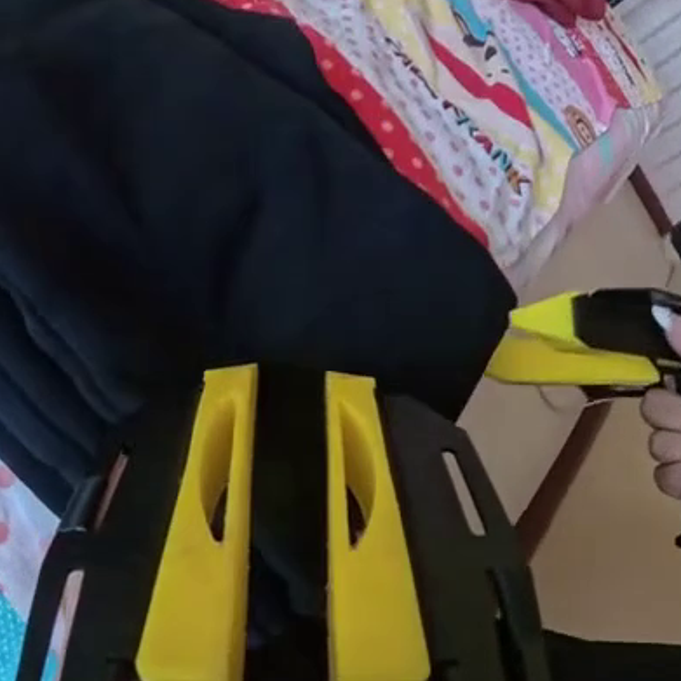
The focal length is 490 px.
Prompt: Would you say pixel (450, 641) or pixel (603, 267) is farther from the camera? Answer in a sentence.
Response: I think pixel (603, 267).

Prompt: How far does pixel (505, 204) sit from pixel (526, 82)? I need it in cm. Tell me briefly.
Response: 27.3 centimeters or so.

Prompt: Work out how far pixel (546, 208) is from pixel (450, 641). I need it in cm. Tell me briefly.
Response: approx 40.8 centimeters

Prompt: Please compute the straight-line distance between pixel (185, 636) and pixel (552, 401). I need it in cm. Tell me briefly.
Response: Roughly 160.8 centimeters.

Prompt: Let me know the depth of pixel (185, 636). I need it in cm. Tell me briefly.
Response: Maybe 6.0 centimeters.

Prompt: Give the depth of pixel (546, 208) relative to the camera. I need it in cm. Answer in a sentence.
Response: It's 40.2 centimeters away.

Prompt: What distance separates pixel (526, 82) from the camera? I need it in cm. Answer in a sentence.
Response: It's 52.8 centimeters away.

